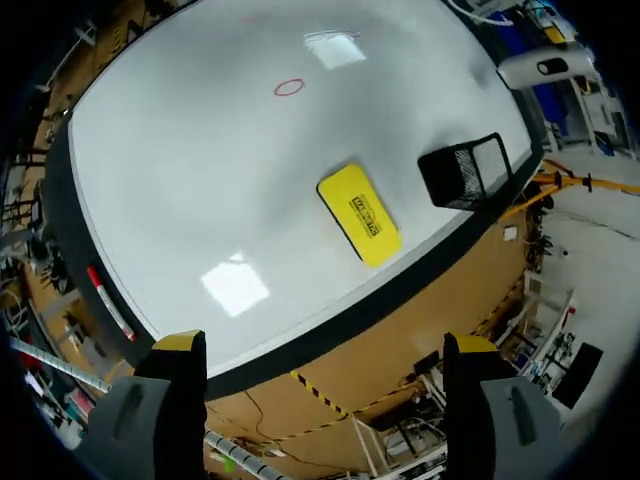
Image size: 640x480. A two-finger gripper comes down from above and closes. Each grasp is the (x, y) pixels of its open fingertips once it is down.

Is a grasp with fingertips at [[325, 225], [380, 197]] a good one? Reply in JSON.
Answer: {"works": true}

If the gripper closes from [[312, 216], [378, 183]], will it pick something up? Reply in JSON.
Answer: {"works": true}

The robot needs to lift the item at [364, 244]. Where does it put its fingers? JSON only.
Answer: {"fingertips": [[331, 234], [381, 199]]}

